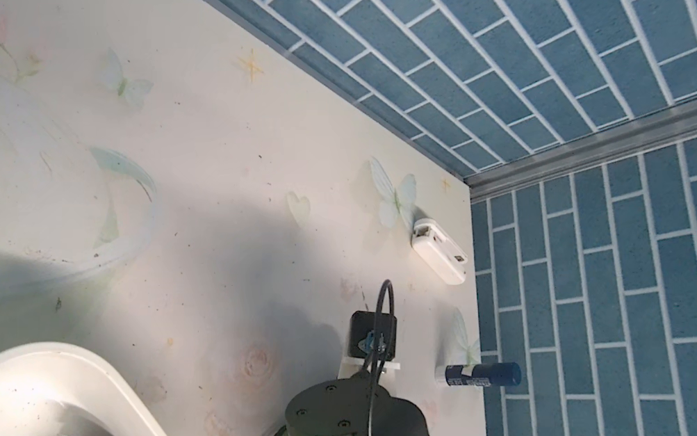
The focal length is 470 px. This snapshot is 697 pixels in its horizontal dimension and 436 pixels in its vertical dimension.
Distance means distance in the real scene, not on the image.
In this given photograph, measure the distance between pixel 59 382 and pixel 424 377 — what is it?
46.1cm

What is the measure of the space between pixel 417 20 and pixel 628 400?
1.670ft

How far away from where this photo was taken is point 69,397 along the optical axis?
25.7 cm

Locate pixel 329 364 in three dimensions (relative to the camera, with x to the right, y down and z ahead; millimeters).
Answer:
(-22, 141, 464)

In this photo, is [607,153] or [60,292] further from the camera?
[607,153]

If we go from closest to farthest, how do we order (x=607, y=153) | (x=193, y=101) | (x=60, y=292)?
(x=60, y=292) < (x=193, y=101) < (x=607, y=153)

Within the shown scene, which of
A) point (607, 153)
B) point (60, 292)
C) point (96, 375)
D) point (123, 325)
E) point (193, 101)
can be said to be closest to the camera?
point (96, 375)

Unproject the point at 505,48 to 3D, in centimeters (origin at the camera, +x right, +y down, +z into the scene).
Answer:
(16.7, -17.1, 58.2)

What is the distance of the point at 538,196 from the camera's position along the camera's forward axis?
0.766m

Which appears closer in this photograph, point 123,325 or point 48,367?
point 48,367

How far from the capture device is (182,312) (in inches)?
13.51

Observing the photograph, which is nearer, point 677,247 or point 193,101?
point 193,101

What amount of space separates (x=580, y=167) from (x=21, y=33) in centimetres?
70.1

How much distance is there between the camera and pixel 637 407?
0.632 m

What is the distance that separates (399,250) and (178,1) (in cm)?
37.0

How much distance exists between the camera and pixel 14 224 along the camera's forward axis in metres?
0.262

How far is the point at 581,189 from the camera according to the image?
0.732 metres

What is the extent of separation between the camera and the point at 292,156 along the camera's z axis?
19.20 inches

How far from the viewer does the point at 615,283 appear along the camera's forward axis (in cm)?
68.1

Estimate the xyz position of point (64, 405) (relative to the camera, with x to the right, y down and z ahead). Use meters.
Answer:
(-0.178, 0.110, 0.258)

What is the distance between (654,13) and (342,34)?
0.308m

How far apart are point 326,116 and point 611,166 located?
413 millimetres

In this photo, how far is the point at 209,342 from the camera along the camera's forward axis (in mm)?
357
